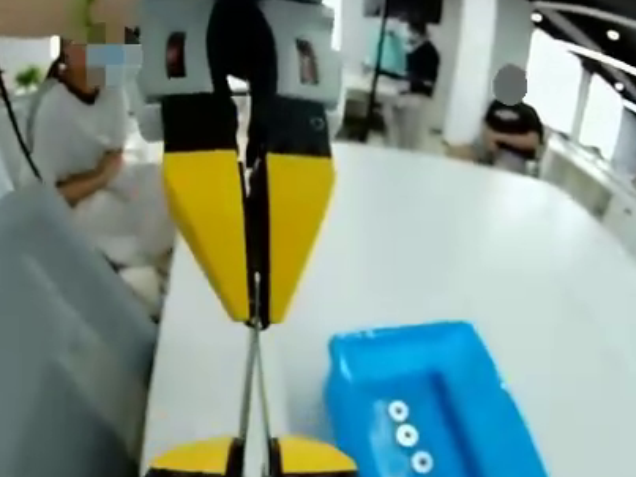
> Find the depth of the blue container at [493, 414].
(1) 1 in
(2) 2 in
(3) 8 in
(4) 4 in
(3) 8 in
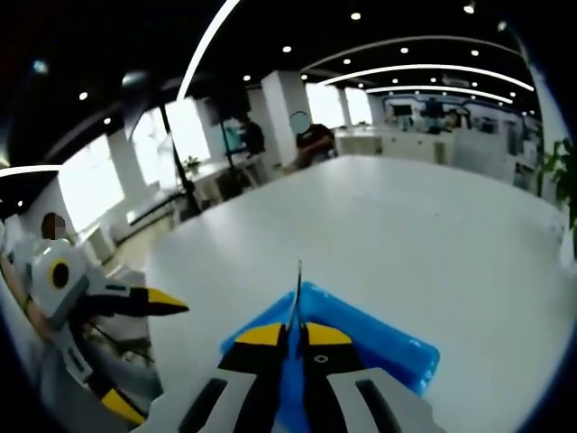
> Find the depth of the spot at [245, 278].
(1) 1 in
(2) 6 in
(3) 3 in
(4) 13 in
(4) 13 in
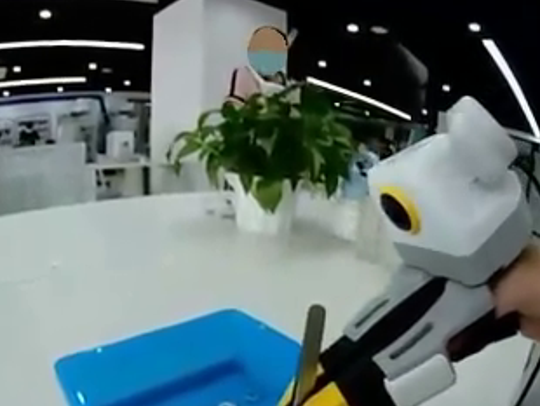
> Find the depth of the spot at [154, 286].
(1) 33 in
(2) 57 in
(3) 19 in
(3) 19 in
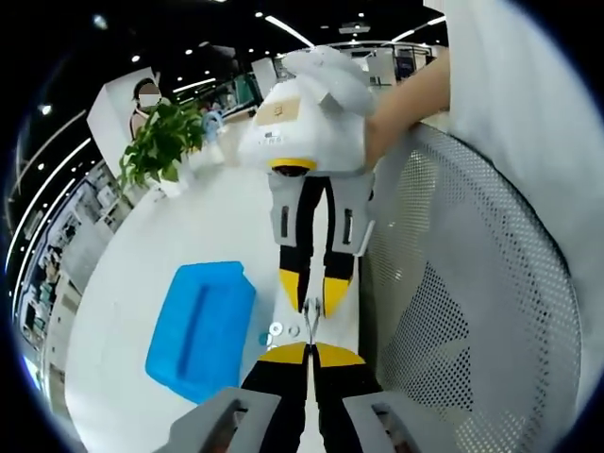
> Find the depth of the container at [200, 326].
(1) 5 in
(2) 9 in
(3) 1 in
(4) 3 in
(2) 9 in
